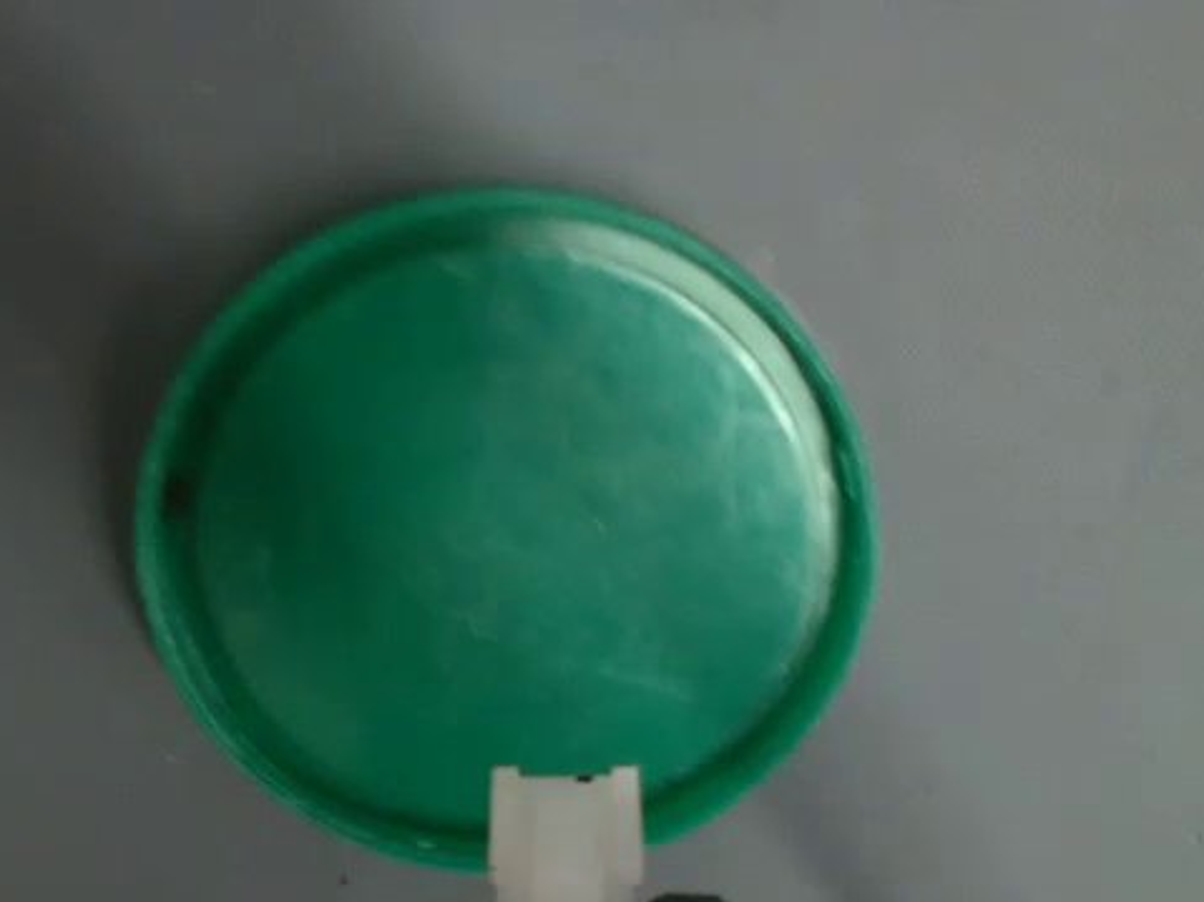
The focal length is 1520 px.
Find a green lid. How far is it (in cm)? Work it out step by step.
Pixel: (503, 511)
Opposite edges: (136, 584), (866, 467)
Apparent span = sqrt((866 - 136)^2 + (584 - 467)^2) = 739 px
True span: about 8.9 cm
Distance from the camera = focal length * true span / apparent span = 1520 * 8.9 / 739 = 18.3 cm
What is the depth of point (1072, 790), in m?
0.21
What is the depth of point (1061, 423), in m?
0.18
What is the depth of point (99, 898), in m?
0.21
